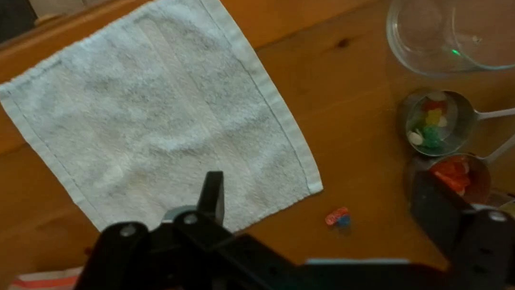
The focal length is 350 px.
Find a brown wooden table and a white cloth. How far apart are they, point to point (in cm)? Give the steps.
Brown wooden table: at (328, 84), depth ≈ 33.4 cm
White cloth: at (151, 108), depth ≈ 33.3 cm
Gap across the image ≈ 17.0 cm
Depth gap = 33.4 - 33.3 = 0.1 cm
Distance = √(gap across the image² + depth gap²) = √(17.0² + 0.1²) = 17.0 cm
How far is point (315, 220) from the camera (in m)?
0.368
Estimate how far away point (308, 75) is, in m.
0.331
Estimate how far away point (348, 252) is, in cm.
37.8
